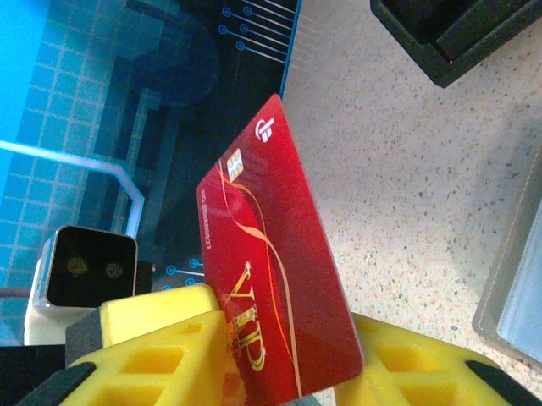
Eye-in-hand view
The estimated depth of the spot at pixel (374, 235) from the camera is 27.9 centimetres.
The distance from the camera to the spot at pixel (35, 35) exceeds that to the spot at pixel (440, 102) by 29.5 centimetres.
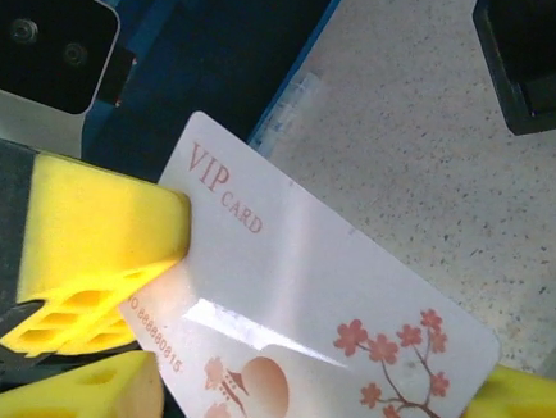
The estimated depth of the spot at pixel (51, 395) from the camera is 7.4 centimetres.
The distance from the camera to the spot at pixel (217, 94) exceeds that to the spot at pixel (80, 80) by 50.5 centimetres.
